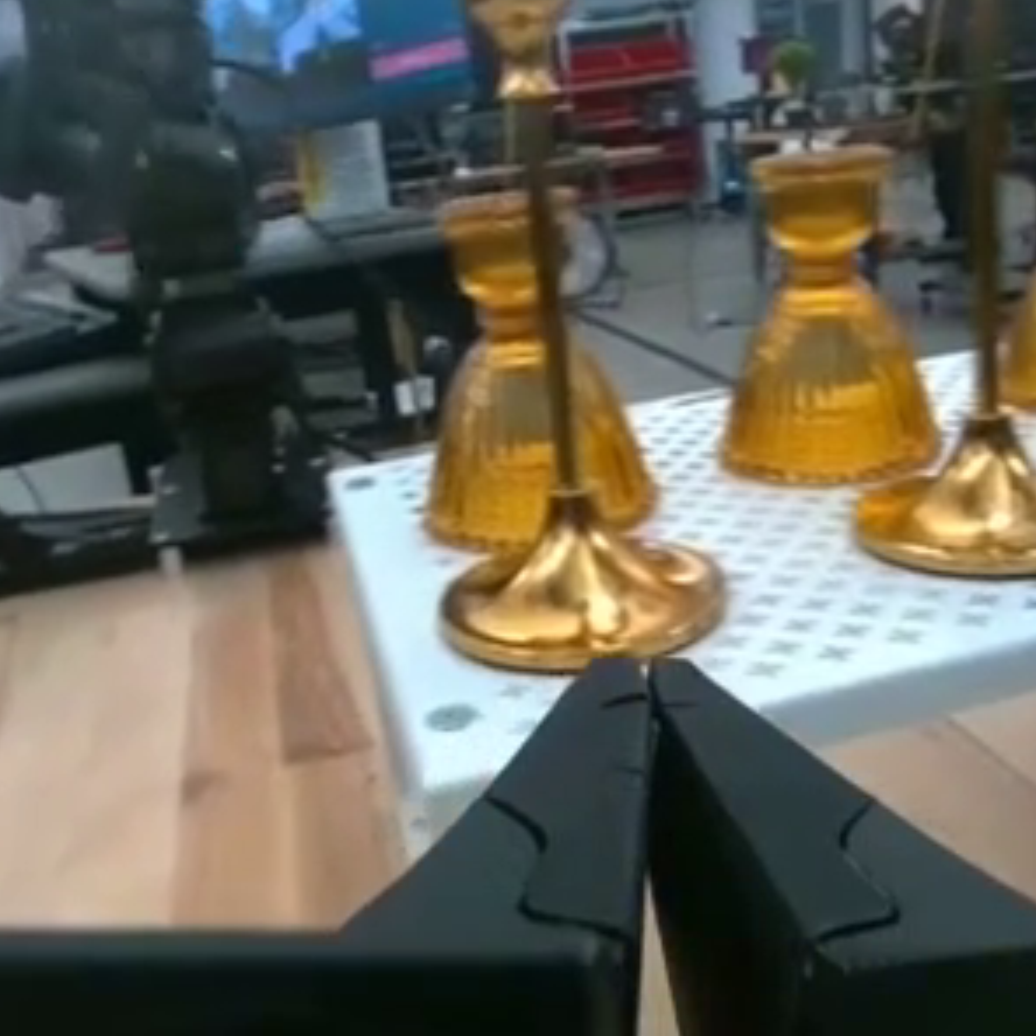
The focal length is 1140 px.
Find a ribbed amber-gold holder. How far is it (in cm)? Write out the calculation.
Location: (834, 428)
Edge pixels: (829, 152), (829, 481)
Span in the image = 481 − 152 = 329 px
Physical span ≈ 10.0 cm
Depth = focal length × physical span / span in the image = 1140 × 10.0 / 329 = 34.7 cm
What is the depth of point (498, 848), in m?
0.068
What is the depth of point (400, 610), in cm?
28.1
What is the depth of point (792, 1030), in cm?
6.1
